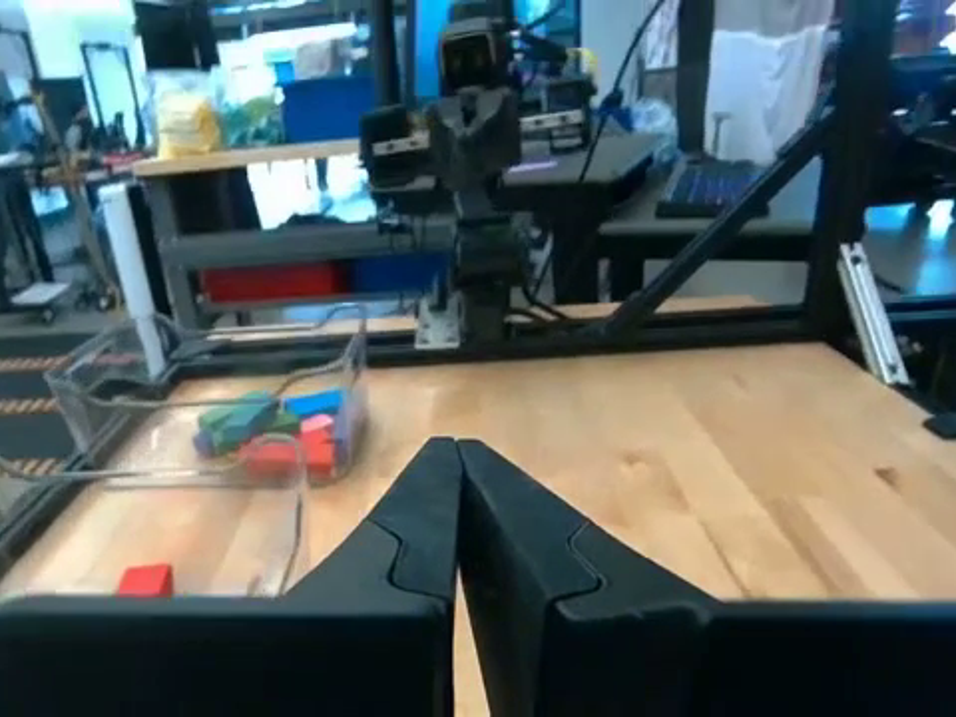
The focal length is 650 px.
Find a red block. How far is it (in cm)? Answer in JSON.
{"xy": [148, 578], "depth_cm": 39.6}
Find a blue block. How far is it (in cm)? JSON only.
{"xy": [313, 405], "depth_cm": 59.1}
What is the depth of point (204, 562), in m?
0.445
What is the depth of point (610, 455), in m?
0.519
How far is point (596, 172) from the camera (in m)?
1.026
